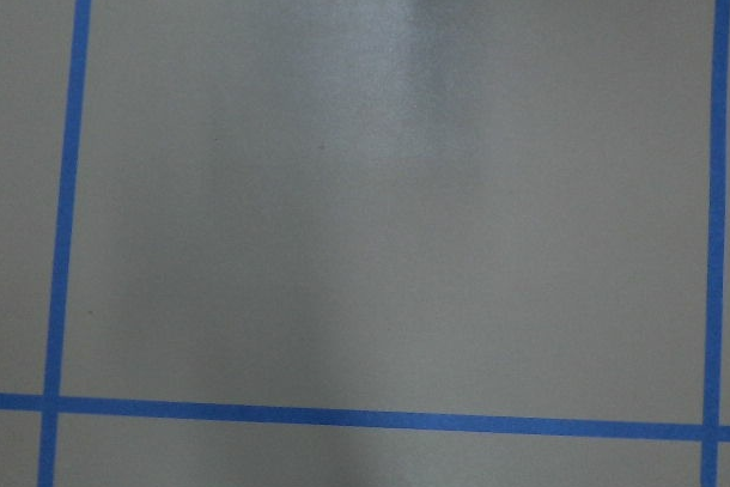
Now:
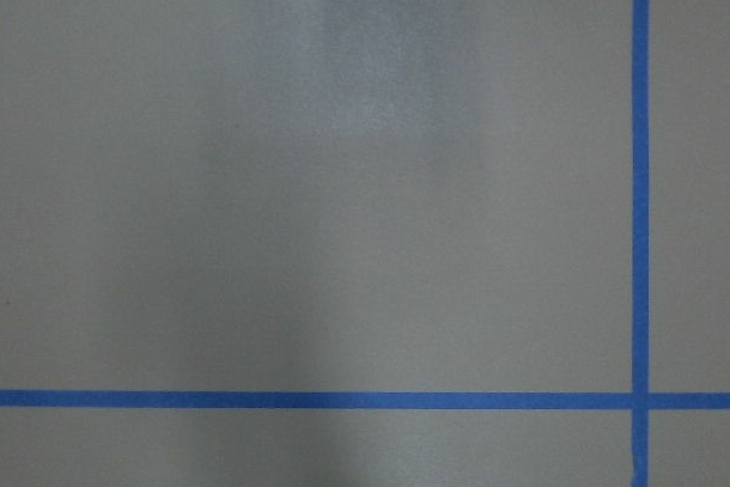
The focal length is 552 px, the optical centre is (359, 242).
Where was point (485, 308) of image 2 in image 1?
[559, 335]
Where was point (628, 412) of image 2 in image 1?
[697, 443]
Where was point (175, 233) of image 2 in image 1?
[257, 250]
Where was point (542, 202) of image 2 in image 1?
[619, 233]
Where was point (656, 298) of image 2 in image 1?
[728, 332]
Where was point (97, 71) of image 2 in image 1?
[187, 88]
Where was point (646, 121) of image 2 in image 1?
[724, 157]
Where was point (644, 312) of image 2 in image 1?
[716, 345]
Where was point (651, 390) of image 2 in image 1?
[722, 423]
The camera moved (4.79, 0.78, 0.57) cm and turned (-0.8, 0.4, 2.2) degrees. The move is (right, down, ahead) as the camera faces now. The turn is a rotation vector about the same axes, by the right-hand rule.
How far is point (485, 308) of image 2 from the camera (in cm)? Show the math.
Match in image 1: (559, 335)
Lens distortion: small
Corrected for the turn = (559, 335) rotated by (0.8, -0.4, -2.2) degrees = (557, 319)
Parallax in x = 557 - 485 = 72 px
Pixels from centre = 557 - 359 = 198 px
Depth = (focal length * move right - pixels from centre * move ahead) / parallax = (552 * 4.79 - 198 * 0.57) / 72 = (2644.08 - 112.86) / 72 = 2531.22 / 72 = 35.2 cm
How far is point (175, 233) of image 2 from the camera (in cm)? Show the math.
Match in image 1: (257, 250)
Lens distortion: small
Corrected for the turn = (257, 250) rotated by (0.8, -0.4, -2.2) degrees = (253, 246)
Parallax in x = 253 - 175 = 78 px
Pixels from centre = 253 - 359 = -106 px
Depth = (focal length * move right - pixels from centre * move ahead) / parallax = (552 * 4.79 - (-106) * 0.57) / 78 = (2644.08 - (-60.42)) / 78 = 2704.5 / 78 = 34.7 cm
